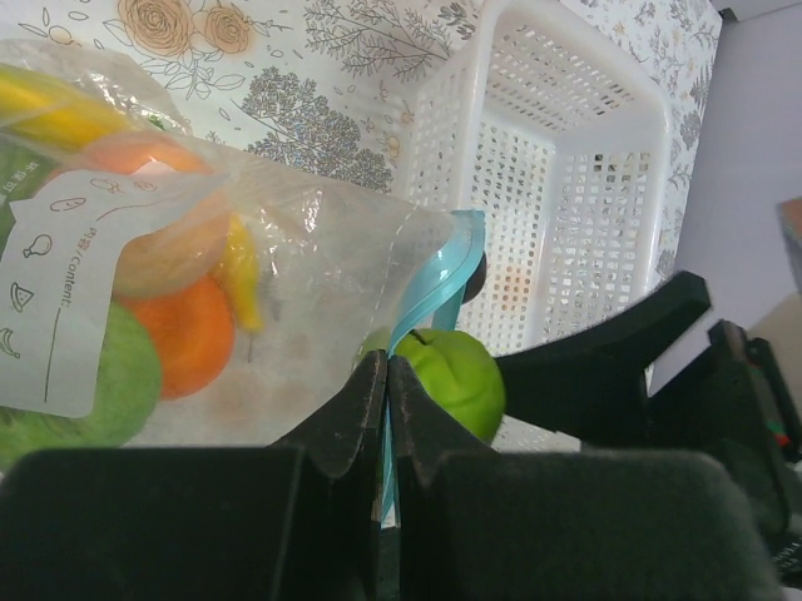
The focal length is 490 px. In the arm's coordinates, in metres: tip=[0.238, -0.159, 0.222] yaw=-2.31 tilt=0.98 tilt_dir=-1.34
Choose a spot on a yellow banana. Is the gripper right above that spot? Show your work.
Yellow banana: at (43, 109)
Going straight down, the gripper lands at: (214, 313)
Gap right in the picture ≈ -0.068 m
Gap up in the picture ≈ 0.095 m
Picture right, in the arm's axes = (cos(yaw), sin(yaw)) = (cos(-2.31), sin(-2.31)) = (-0.674, -0.739)
Picture up, in the arm's axes = (-sin(yaw), cos(yaw)) = (0.739, -0.674)
Move = gap right × picture right + gap up × picture up = -0.068 × (-0.674, -0.739) + 0.095 × (0.739, -0.674) = (0.116, -0.014) m
New position = tip + move = (0.238, -0.159) + (0.116, -0.014) = (0.354, -0.173) m
Length of the move = √(0.116² + (-0.014)²) = 0.117 m
Lined up (within 0.02 m)? 0.117 ≥ 0.02, so no
